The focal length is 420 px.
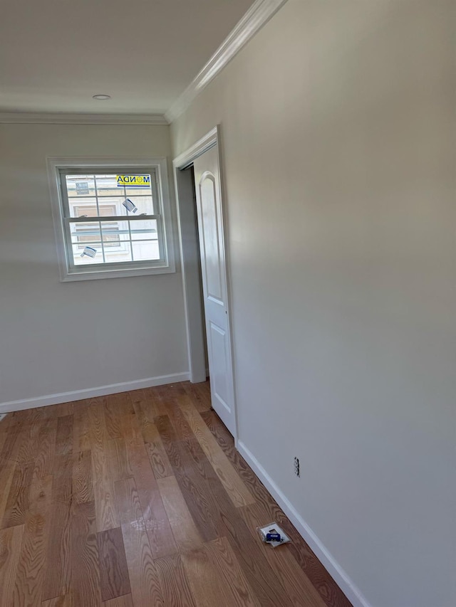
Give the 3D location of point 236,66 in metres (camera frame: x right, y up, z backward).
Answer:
(0.05, 1.32, -2.31)

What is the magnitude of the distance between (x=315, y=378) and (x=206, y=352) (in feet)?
8.23

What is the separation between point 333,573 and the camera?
1.83 meters

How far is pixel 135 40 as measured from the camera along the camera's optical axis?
223 centimetres

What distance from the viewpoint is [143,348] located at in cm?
414

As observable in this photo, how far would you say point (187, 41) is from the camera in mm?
2283

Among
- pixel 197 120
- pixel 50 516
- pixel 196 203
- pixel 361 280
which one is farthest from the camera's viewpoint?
pixel 196 203

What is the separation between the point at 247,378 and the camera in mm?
2676

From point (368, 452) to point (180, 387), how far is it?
9.32ft

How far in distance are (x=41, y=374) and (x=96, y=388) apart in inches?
20.2

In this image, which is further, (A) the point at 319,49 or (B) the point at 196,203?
(B) the point at 196,203

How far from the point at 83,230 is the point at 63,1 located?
2234 millimetres

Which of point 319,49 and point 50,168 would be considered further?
point 50,168

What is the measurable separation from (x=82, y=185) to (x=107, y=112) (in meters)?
0.68

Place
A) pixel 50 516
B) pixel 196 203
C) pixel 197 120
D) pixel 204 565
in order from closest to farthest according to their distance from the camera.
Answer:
pixel 204 565
pixel 50 516
pixel 197 120
pixel 196 203

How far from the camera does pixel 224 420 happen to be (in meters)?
3.33

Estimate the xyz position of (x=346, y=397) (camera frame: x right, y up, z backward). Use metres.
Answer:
(0.46, -0.37, -1.63)

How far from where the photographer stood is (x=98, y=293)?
391cm

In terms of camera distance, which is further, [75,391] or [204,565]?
[75,391]

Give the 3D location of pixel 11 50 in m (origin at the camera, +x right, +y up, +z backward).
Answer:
(-1.17, 1.37, -2.25)

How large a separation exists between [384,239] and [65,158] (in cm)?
321

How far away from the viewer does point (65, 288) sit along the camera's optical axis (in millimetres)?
3799

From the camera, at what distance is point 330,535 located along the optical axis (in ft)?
6.04
